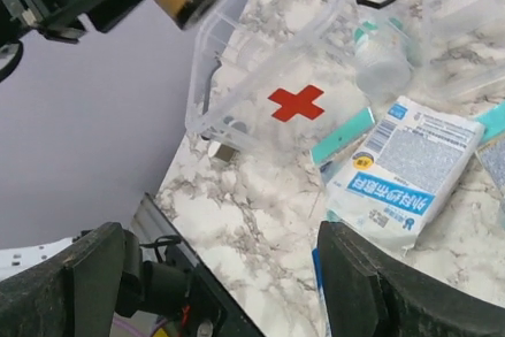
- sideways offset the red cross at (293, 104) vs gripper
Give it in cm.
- 6 centimetres right
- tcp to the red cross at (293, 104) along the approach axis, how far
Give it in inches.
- Approx. 9 inches
